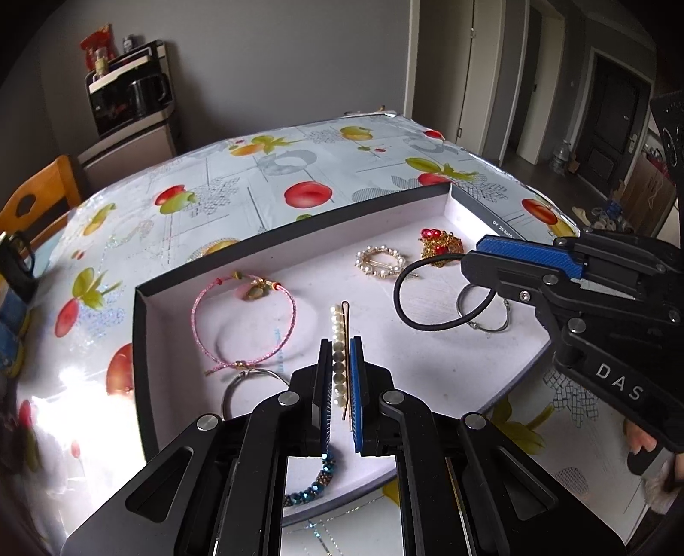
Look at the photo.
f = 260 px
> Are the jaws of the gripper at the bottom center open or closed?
Slightly open
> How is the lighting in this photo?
Daylight brightens the table, while the far parts of the room are dimmer.
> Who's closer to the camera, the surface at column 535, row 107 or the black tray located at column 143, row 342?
The black tray located at column 143, row 342
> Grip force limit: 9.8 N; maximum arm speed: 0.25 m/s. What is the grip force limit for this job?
9.8 N
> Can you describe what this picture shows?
Black gripper jaws reach into a shallow box of jewelry and hair accessories on a table with a fruit-patterned cover, with another gripper arm at the right holding a dark loop.
